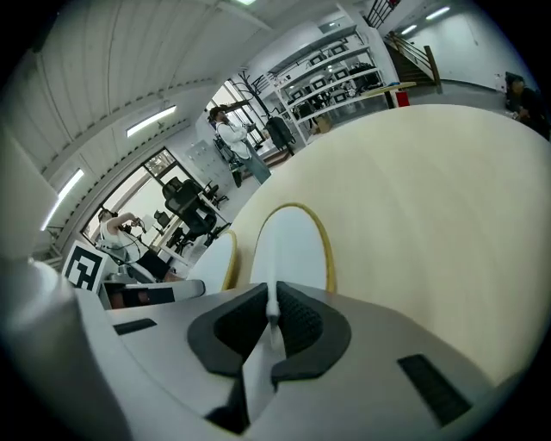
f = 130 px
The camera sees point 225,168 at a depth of 4.435 metres.
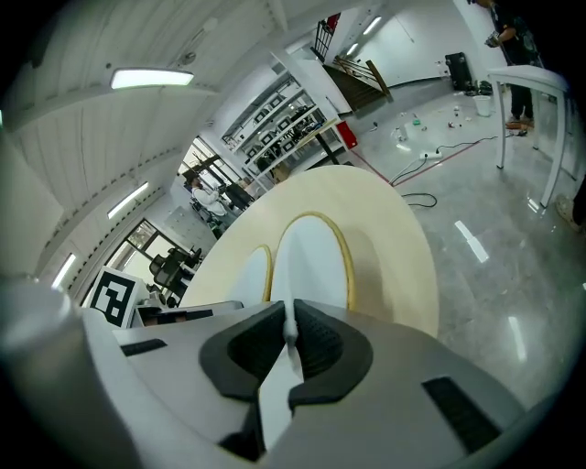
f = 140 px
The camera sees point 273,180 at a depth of 3.658 metres.
